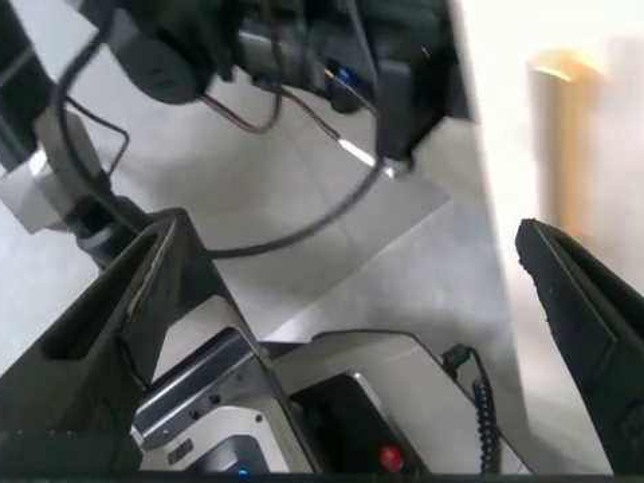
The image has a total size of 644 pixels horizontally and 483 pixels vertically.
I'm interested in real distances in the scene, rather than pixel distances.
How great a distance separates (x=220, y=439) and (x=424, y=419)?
0.941ft

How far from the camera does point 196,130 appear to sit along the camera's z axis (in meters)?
0.818

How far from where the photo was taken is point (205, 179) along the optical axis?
0.880m

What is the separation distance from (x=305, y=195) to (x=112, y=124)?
1.327ft

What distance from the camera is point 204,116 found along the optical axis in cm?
80.9

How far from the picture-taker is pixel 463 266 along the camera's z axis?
36.73 inches

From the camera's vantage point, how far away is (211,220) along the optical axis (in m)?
0.934

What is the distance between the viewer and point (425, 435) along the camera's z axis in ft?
1.836

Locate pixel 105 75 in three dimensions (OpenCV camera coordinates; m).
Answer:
(-0.356, -0.272, 0.709)

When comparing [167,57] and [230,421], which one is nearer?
[167,57]

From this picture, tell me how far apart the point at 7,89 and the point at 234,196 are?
0.583 m

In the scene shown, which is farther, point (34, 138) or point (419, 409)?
point (419, 409)

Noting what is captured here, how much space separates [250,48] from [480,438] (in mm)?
515

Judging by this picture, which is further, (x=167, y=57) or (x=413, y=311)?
(x=413, y=311)

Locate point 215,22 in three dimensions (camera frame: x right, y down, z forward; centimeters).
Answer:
(-6.0, -12.3, 24.3)

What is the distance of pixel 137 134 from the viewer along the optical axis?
78.0cm

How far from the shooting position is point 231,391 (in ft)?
1.463

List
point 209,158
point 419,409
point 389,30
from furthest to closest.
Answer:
1. point 209,158
2. point 419,409
3. point 389,30

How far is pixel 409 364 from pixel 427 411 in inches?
2.64

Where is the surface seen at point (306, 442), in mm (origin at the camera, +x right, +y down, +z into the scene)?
(-15, 185, 401)

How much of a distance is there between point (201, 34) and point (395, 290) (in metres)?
0.806

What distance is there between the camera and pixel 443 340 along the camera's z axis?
0.871 metres

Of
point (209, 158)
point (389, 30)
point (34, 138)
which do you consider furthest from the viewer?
point (209, 158)
